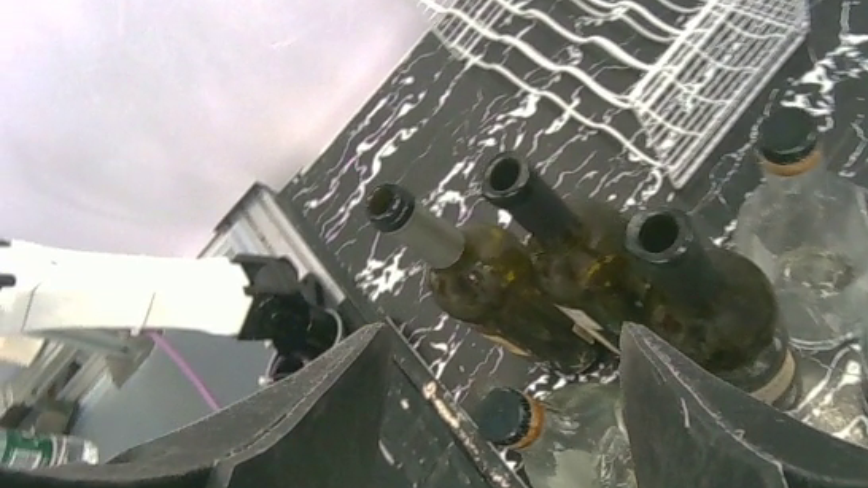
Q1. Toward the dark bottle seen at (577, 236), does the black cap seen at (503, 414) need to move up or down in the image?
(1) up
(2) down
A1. 1

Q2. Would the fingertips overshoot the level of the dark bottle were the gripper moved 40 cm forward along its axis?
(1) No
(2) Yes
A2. 2

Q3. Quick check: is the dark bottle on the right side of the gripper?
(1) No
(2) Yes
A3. 2

